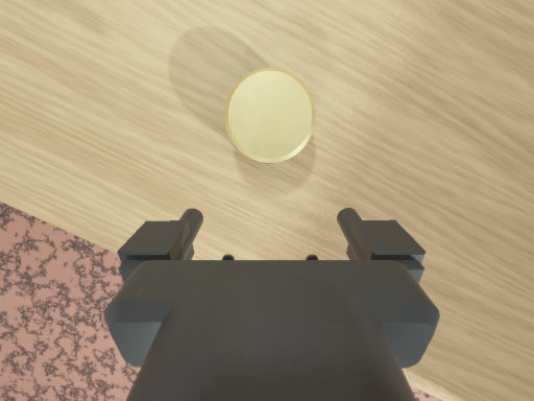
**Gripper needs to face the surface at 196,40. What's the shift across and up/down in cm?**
7.5 left / 11.9 up

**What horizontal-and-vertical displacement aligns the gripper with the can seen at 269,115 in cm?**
0.0 left / 5.3 up

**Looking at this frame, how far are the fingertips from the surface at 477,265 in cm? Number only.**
28.4

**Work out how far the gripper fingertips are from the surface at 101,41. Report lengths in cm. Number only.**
25.5

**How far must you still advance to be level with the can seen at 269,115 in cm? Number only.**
9.2

